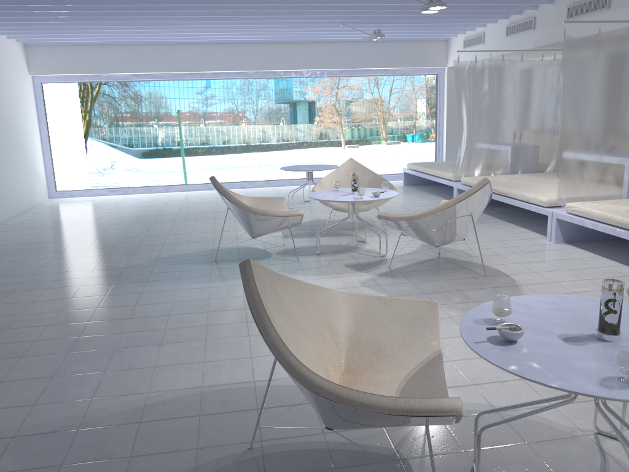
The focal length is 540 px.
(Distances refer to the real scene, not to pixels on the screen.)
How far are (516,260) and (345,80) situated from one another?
7537mm

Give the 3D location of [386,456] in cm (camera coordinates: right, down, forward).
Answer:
(27, 82, 203)

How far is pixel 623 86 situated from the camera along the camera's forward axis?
4940 millimetres

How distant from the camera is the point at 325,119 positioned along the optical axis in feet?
37.2

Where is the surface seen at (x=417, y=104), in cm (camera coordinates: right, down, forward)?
(219, -279, 1158)

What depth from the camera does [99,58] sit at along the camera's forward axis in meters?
8.77

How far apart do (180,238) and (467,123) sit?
390 cm

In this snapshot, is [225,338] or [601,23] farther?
[601,23]

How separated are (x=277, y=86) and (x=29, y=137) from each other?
4.72 m

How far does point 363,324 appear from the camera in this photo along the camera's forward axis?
7.46ft

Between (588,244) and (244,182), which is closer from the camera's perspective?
(588,244)

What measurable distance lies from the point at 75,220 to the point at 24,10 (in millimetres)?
2544

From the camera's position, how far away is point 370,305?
7.62ft

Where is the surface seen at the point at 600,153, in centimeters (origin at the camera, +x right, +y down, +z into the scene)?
(264, -76, 504)

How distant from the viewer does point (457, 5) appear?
6.72 meters

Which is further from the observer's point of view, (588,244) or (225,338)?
(588,244)

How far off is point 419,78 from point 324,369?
34.1 feet

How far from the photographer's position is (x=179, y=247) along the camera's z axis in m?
5.41

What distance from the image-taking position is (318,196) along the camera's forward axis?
191 inches

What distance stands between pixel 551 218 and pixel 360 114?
6.86 m

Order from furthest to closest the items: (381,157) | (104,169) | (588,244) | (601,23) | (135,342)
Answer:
(381,157) > (104,169) > (601,23) > (588,244) > (135,342)

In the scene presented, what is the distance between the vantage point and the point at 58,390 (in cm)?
262

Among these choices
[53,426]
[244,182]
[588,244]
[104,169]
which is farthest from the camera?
[104,169]
